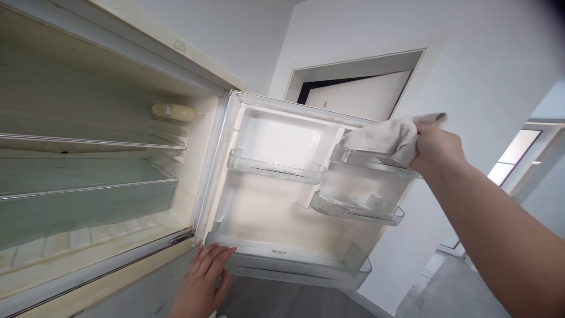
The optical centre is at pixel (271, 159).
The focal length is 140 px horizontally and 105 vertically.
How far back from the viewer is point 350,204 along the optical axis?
0.364m

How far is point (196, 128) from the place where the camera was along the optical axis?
406 mm

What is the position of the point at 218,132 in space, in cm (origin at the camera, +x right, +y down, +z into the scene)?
(-14.4, -9.6, 37.2)

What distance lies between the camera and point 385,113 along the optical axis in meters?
0.970

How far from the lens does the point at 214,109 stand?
357 mm

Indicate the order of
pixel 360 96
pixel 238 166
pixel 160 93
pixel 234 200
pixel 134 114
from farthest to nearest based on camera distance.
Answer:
pixel 360 96 > pixel 134 114 > pixel 160 93 > pixel 234 200 > pixel 238 166

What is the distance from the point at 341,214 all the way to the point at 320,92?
1.566 m

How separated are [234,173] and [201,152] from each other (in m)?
0.133

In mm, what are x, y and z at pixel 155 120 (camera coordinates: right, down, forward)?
(-509, -227, 601)

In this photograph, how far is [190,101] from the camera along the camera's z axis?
1.436 ft

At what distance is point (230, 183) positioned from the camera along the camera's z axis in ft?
1.213

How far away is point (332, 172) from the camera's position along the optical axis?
36.5cm

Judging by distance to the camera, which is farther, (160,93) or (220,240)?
(160,93)

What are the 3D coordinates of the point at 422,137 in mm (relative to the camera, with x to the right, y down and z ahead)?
(238, -46, 216)

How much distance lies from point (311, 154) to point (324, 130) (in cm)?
8.3

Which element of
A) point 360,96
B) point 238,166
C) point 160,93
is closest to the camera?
point 238,166

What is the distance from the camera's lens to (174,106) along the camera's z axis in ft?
1.291

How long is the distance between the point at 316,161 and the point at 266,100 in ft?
0.745

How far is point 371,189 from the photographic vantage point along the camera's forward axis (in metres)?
0.375

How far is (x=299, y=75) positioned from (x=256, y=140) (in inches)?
51.76

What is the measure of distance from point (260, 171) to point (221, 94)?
0.283 metres

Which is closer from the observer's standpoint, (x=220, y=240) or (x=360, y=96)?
(x=220, y=240)
